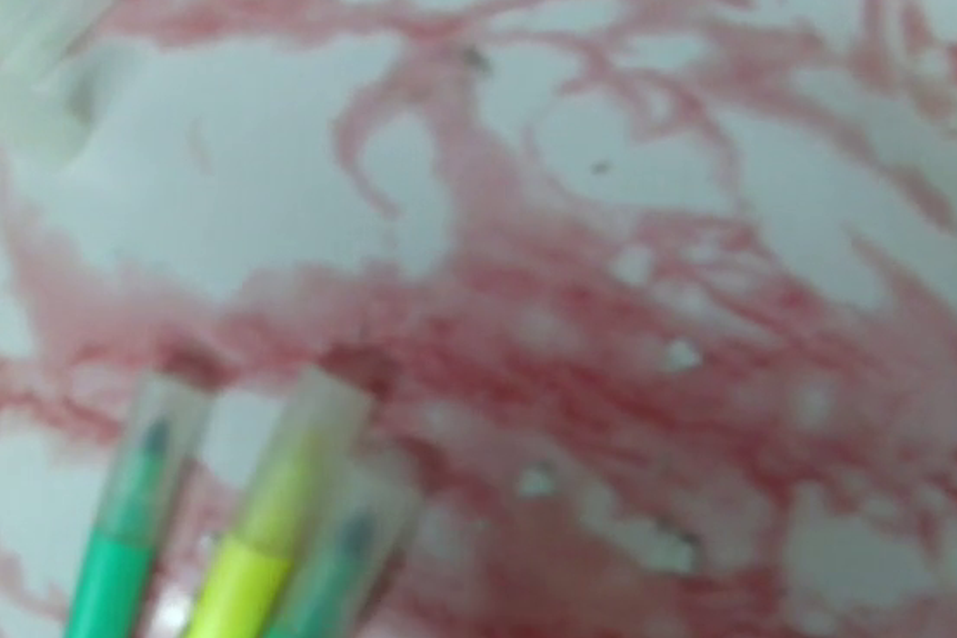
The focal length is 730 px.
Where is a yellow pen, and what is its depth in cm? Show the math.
Location: (327, 412)
Edge pixels: (228, 534), (292, 565)
Span in the image = sqrt((292 - 228)**2 + (565 - 534)**2) = 71 px
True span ~ 1.4 cm
Depth = focal length * true span / span in the image = 730 * 1.4 / 71 = 14.4 cm
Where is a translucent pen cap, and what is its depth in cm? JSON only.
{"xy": [160, 441], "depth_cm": 14.3}
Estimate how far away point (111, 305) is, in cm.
15.7
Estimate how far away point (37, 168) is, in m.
0.165
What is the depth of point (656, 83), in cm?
13.3
